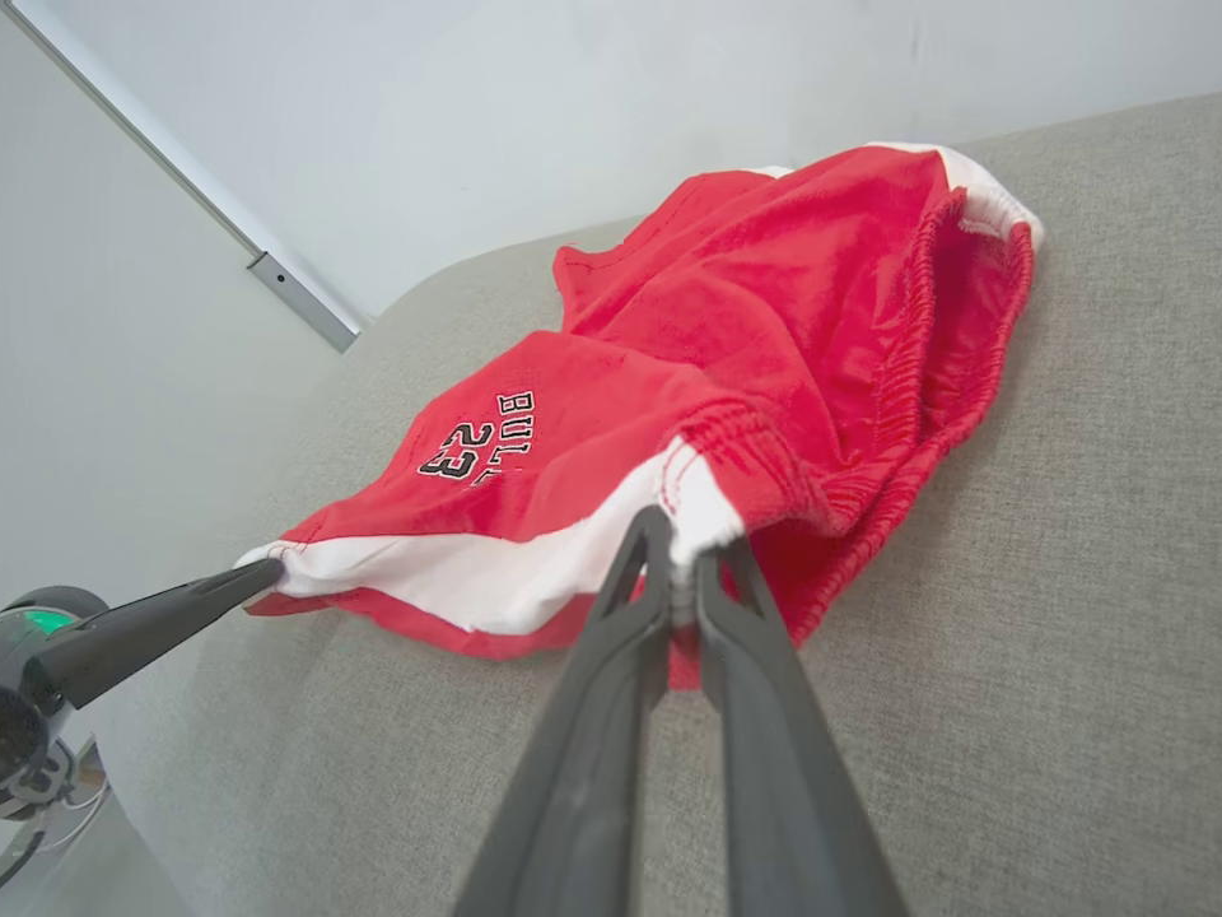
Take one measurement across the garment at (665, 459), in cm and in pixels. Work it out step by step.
Physical span ≈ 25.8 cm
Endpoints: (467, 652), (972, 163)
Span in the image = √((972 − 467)² + (652 − 163)²) = 703 px
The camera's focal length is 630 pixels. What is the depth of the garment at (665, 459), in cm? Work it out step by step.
Distance from the camera = focal length × physical span / span in the image = 630 × 25.8 / 703 = 23.1 cm
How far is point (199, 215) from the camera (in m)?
0.933
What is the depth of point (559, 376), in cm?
26.4
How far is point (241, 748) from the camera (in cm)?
27.4
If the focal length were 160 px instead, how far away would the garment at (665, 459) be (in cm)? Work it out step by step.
Distance from the camera = focal length × physical span / span in the image = 160 × 25.8 / 703 = 5.9 cm
